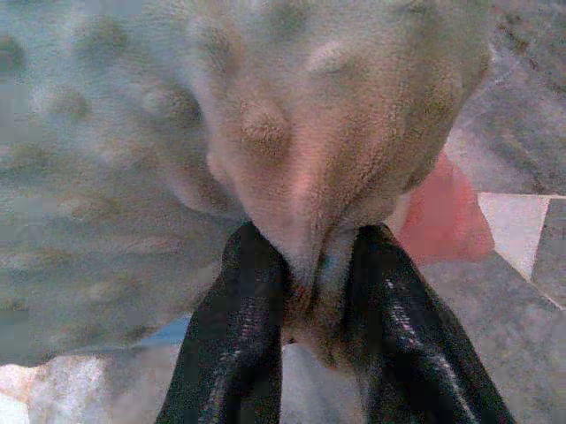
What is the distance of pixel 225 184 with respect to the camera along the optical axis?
7.9cm

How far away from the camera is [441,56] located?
0.069m

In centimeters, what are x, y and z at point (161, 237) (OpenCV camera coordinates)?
(-3.2, 0.8, 9.5)

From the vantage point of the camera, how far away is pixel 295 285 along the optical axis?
3.04 inches

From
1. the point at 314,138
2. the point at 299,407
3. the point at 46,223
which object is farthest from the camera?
the point at 299,407

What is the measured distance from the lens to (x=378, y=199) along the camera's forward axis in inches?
2.86

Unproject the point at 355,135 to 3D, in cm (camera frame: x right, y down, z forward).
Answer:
(1.4, -1.3, 6.7)

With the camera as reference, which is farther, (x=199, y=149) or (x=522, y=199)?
(x=522, y=199)

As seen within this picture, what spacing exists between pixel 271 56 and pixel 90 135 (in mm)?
43

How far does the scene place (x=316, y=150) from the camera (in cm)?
6.7

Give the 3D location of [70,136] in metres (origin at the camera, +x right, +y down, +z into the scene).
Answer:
(-0.047, -0.016, 0.080)

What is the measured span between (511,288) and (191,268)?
430mm

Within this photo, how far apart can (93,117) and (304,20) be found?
0.049 m

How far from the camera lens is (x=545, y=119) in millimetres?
457

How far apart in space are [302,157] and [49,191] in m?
0.061

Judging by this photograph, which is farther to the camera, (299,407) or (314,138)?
(299,407)

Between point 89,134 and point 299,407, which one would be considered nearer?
point 89,134

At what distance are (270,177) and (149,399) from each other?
0.480 meters

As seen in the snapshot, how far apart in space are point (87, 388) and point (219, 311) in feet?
1.702

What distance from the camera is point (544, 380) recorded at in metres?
0.386

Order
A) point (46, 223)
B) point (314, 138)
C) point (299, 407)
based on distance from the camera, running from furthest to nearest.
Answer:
point (299, 407), point (46, 223), point (314, 138)

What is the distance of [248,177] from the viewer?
0.232 feet

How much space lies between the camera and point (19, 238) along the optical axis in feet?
0.294
